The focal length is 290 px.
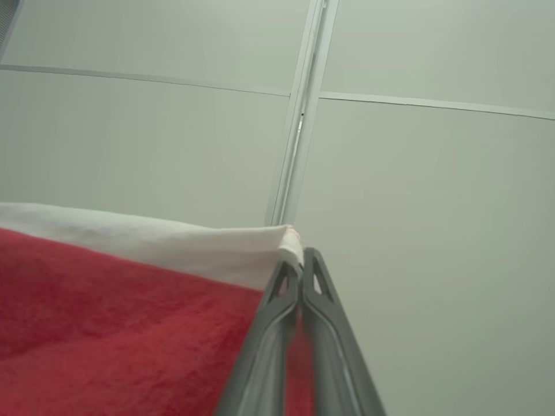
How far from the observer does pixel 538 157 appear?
0.606m

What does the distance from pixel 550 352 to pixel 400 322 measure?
0.305 m

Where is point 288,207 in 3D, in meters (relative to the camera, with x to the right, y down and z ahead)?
(0.028, -0.002, 0.721)

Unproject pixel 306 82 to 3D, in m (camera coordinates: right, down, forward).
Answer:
(0.078, -0.338, 0.791)

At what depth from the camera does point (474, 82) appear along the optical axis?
2.229 ft

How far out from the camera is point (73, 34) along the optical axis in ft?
3.300

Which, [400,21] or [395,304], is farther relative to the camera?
[400,21]

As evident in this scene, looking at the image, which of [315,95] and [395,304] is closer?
[395,304]

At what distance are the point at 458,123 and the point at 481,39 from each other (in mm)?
237

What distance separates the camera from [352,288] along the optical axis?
63.4cm

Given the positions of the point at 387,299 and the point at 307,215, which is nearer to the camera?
the point at 387,299

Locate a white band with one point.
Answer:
(127, 237)

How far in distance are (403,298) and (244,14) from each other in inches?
35.44

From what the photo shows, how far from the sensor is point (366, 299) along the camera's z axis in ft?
2.040

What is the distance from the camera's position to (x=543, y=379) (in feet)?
1.651

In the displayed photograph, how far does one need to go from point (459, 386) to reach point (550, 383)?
0.587 feet

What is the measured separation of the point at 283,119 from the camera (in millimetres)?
779

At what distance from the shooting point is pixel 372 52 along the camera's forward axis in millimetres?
763
